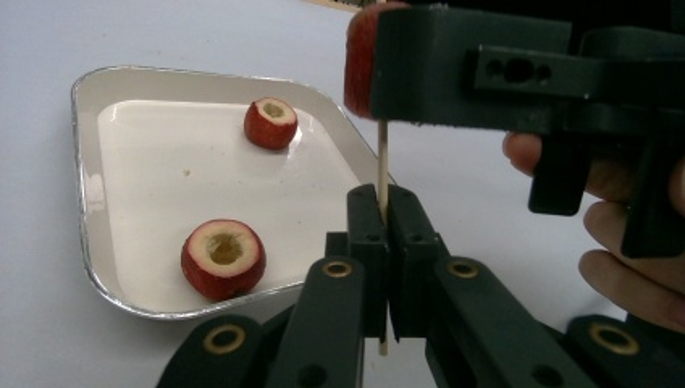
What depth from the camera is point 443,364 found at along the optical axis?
0.219 feet

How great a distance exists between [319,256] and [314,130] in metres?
0.105

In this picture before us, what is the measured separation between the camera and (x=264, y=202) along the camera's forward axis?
0.181m

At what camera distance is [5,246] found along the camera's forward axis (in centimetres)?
12.5

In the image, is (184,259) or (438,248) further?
(184,259)

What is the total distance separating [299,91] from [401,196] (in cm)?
17.8

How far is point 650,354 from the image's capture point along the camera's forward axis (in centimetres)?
5.1

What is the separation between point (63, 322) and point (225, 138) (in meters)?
0.118

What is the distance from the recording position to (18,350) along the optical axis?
10.6 centimetres

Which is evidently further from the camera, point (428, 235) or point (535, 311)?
point (535, 311)

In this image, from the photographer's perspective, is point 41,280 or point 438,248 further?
point 41,280

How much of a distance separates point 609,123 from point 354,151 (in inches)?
6.55

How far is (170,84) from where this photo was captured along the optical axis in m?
0.204

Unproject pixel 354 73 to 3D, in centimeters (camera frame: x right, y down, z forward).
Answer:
(0.3, -2.9, 8.6)

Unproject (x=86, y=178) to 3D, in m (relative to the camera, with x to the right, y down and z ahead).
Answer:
(-0.102, -0.006, 0.138)

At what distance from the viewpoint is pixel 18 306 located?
114 millimetres

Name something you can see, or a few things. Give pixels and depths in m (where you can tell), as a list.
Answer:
- thin wooden skewer [380,162]
- shallow foil tray [84,146]: 0.152 m

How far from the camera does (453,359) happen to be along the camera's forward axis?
6.4 cm
